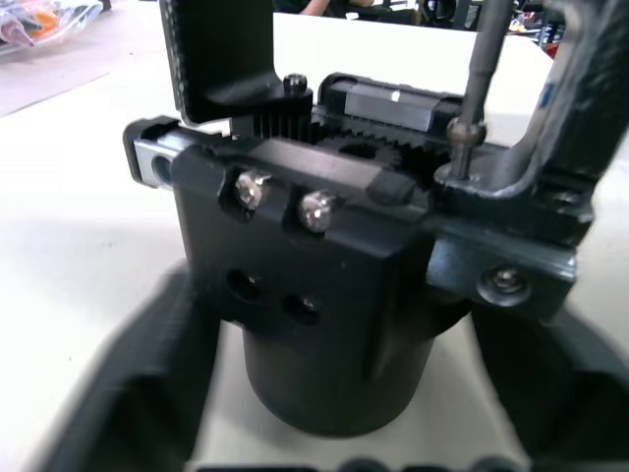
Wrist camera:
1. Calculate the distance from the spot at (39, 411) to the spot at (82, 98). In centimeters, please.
Approximately 23.7 cm
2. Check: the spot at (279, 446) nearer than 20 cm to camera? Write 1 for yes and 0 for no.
1
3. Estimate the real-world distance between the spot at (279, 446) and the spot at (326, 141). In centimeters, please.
Approximately 6.7 cm
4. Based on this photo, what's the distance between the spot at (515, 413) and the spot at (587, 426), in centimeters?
Approximately 1.2 cm
